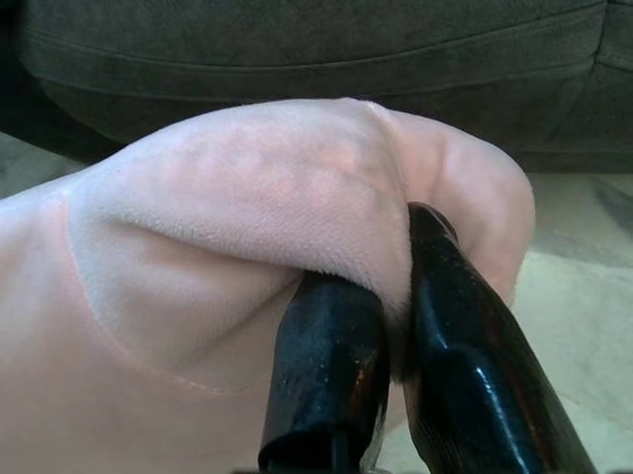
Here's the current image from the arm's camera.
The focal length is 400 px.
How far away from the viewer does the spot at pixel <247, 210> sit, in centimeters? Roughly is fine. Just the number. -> 7
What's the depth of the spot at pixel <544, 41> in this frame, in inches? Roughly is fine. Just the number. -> 13
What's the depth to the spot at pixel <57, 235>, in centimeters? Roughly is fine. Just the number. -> 9
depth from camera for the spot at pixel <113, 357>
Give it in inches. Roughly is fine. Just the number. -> 4
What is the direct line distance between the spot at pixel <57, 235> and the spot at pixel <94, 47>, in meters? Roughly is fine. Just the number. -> 0.36
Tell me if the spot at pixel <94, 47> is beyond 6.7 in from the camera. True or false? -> True.
